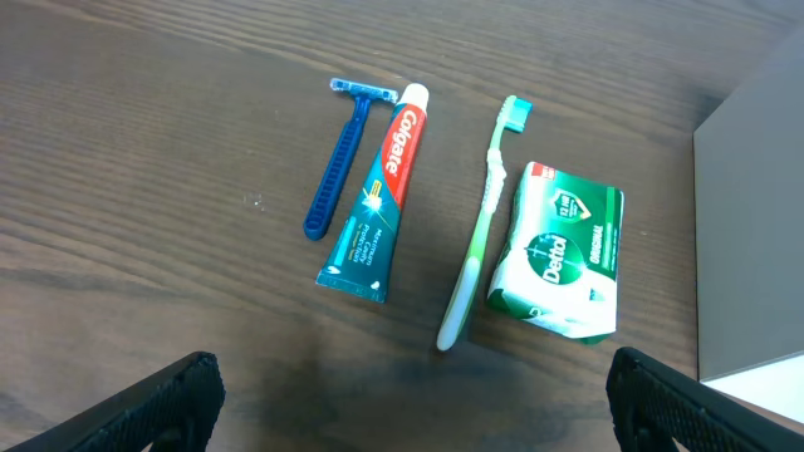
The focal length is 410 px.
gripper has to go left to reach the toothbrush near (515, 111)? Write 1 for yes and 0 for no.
0
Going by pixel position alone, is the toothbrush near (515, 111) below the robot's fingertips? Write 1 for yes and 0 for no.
0
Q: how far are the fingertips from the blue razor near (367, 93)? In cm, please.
21.6cm
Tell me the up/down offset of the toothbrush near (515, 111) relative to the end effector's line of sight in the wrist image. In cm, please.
up by 2.1cm
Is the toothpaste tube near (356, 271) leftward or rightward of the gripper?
left
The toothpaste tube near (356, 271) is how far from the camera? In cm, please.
20.3cm
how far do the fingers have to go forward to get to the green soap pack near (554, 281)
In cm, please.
8.6cm
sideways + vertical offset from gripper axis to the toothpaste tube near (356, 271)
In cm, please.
left by 2.4cm, down by 3.7cm
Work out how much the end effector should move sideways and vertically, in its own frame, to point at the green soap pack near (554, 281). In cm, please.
right by 6.9cm, down by 3.3cm
